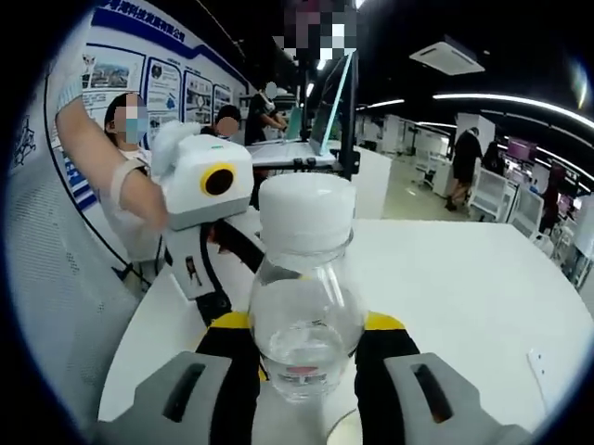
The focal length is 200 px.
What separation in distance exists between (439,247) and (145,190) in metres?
0.515

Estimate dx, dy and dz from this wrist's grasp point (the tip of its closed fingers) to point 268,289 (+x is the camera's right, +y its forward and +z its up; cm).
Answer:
(-2.6, -5.5, 3.1)

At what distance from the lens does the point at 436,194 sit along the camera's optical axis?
335.1cm

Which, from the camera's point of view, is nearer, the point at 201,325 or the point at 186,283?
the point at 186,283

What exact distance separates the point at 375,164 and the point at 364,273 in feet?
5.338

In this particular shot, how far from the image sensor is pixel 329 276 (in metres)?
0.070

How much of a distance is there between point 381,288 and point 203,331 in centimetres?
24.2

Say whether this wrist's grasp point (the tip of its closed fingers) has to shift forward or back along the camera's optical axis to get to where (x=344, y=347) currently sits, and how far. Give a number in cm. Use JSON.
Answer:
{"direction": "back", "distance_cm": 5.5}

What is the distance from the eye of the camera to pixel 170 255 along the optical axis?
11.8 cm

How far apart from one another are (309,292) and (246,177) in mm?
109

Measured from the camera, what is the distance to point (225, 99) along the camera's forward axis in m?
3.089

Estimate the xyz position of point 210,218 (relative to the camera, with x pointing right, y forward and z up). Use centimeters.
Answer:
(-7.6, 14.4, 0.6)

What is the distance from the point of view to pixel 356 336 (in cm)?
7.7

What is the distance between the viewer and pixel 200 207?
0.129 meters

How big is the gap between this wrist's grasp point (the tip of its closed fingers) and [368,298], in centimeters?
14.2

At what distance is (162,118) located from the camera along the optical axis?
1473mm

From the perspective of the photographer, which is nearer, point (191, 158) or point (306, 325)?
point (306, 325)

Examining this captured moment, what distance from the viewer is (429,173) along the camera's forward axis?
3549 millimetres

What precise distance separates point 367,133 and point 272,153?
520.2 centimetres

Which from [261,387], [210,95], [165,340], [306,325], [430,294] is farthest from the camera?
[210,95]

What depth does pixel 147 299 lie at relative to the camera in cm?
19.8

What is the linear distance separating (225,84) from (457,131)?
216.23 inches

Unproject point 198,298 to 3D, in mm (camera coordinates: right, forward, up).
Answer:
(-71, 109, -48)

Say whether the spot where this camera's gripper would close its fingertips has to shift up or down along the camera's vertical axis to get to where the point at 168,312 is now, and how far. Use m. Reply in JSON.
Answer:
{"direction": "down", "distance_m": 0.058}

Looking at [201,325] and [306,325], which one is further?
[201,325]

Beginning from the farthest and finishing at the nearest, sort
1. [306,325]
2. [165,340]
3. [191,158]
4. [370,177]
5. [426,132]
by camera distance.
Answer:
[426,132], [370,177], [165,340], [191,158], [306,325]

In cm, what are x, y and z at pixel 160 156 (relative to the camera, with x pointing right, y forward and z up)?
(-10.6, 10.7, 5.1)
